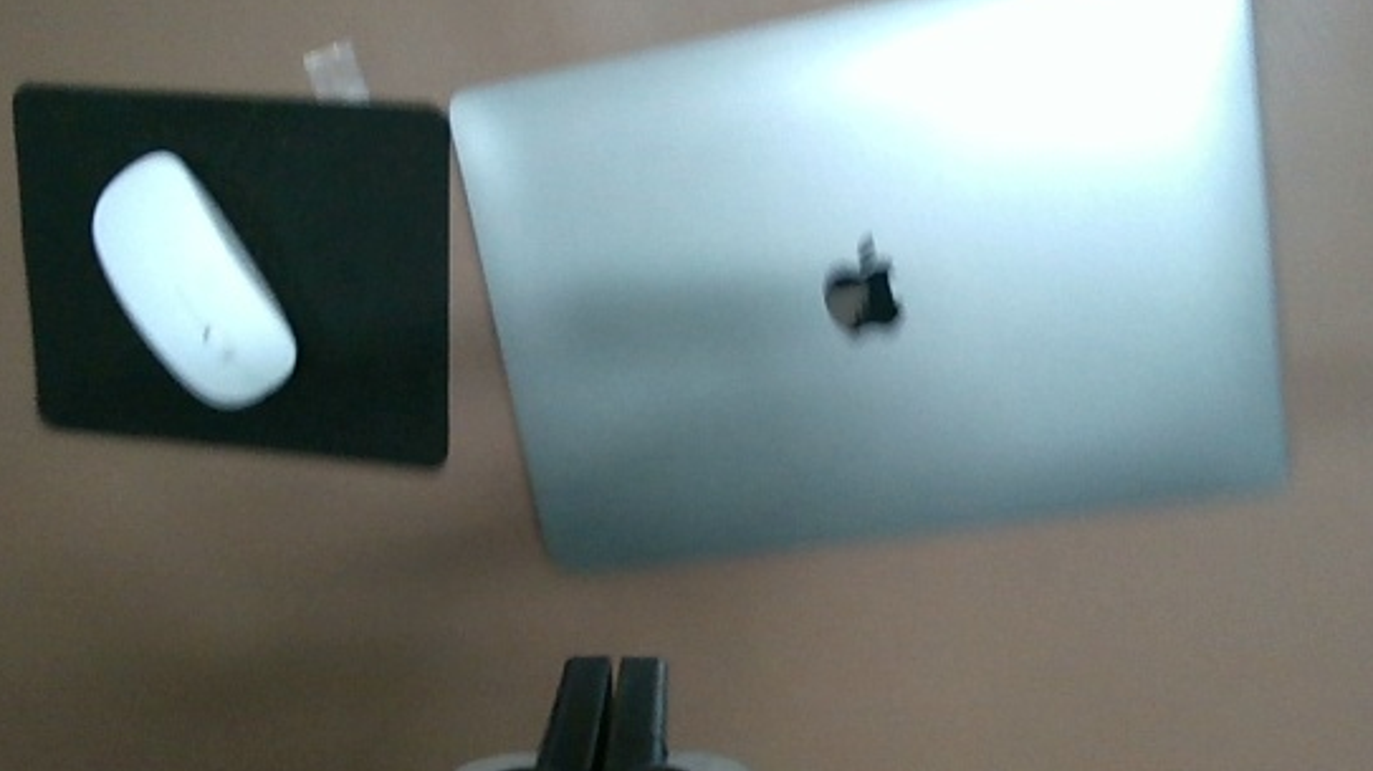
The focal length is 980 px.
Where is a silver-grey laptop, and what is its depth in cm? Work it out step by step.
Pixel: (903, 264)
Opposite edges: (507, 363), (1266, 202)
Span in the image = √((1266 − 507)² + (363 − 202)²) = 776 px
Actual span ≈ 30.5 cm
Depth = focal length × actual span ÷ span in the image = 980 × 30.5 ÷ 776 = 38.5 cm
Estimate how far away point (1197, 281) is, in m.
0.372
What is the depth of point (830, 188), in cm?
38.5
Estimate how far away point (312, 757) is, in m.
0.481
